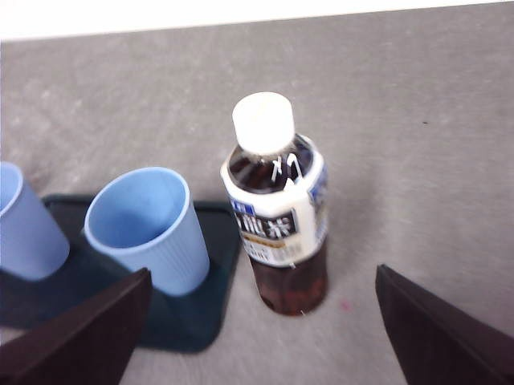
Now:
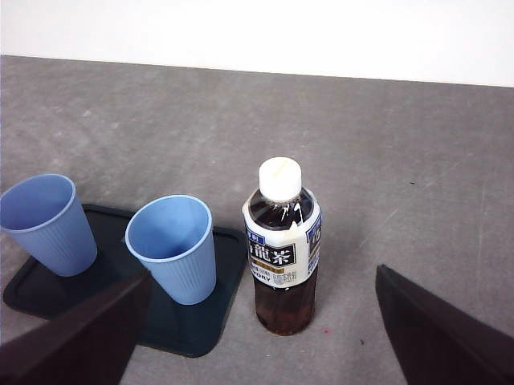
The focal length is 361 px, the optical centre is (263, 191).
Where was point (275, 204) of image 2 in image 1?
[262, 159]
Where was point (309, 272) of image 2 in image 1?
[317, 240]
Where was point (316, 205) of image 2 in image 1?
[316, 155]
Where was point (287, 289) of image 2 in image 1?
[291, 265]
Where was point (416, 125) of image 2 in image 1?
[420, 57]
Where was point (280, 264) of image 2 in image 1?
[278, 236]
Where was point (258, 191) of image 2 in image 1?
[237, 146]
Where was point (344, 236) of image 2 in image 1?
[352, 193]
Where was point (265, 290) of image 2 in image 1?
[265, 270]
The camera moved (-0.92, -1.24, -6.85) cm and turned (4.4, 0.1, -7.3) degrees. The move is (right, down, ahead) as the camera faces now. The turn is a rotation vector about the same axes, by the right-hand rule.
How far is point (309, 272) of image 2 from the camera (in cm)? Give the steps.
Match in image 1: (317, 240)
Lens distortion: small
Corrected for the turn = (317, 240) rotated by (-4.4, -0.1, 7.3) degrees = (309, 275)
Shift in y = 275 − 272 = 3 px, too small to triangulate
Estimated depth ≈ 30.9 cm
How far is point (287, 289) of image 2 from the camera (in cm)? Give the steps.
Match in image 1: (291, 265)
Lens distortion: small
Corrected for the turn = (291, 265) rotated by (-4.4, -0.1, 7.3) degrees = (279, 297)
Shift in x = 279 − 287 = -8 px, too small to triangulate
Estimated depth ≈ 31.1 cm
